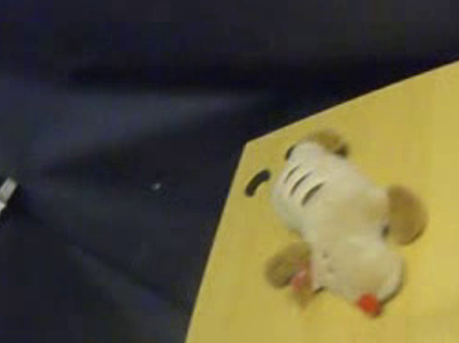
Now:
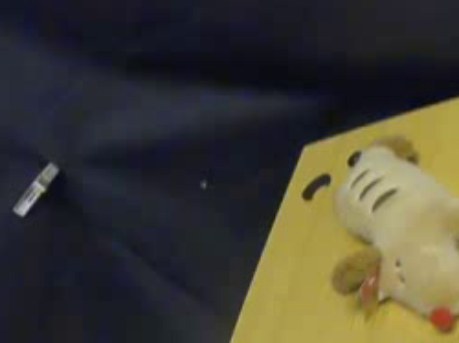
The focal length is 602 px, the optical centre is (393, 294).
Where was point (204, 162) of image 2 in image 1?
[155, 165]
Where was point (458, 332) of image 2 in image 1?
[384, 317]
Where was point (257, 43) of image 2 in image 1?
[189, 49]
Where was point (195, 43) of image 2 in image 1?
[131, 53]
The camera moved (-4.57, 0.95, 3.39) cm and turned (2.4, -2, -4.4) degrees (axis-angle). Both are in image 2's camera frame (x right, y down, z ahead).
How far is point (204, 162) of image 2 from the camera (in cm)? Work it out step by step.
Same point in image 1: (155, 165)
Lens distortion: too large to triangulate
Depth ~ 96.5 cm
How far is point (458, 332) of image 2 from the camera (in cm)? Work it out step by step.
Same point in image 1: (384, 317)
Lens distortion: too large to triangulate
Depth ~ 50.8 cm
